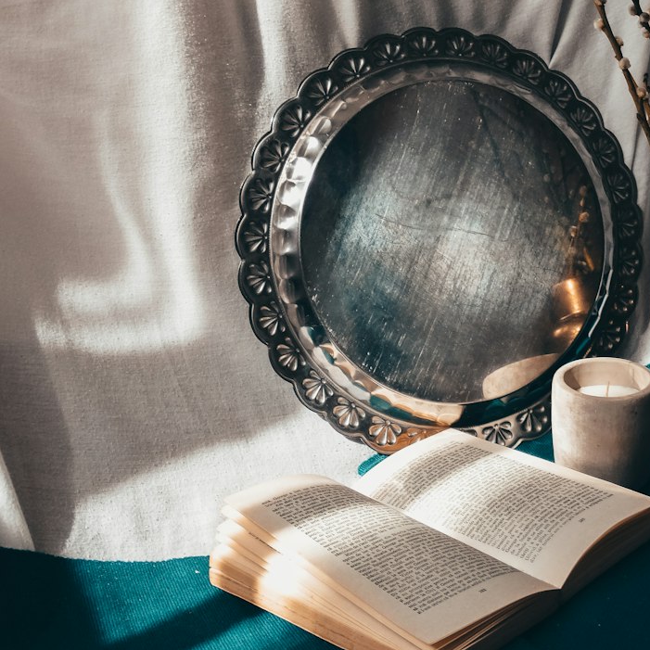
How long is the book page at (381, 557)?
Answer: Around 19.3 centimetres, longest side.
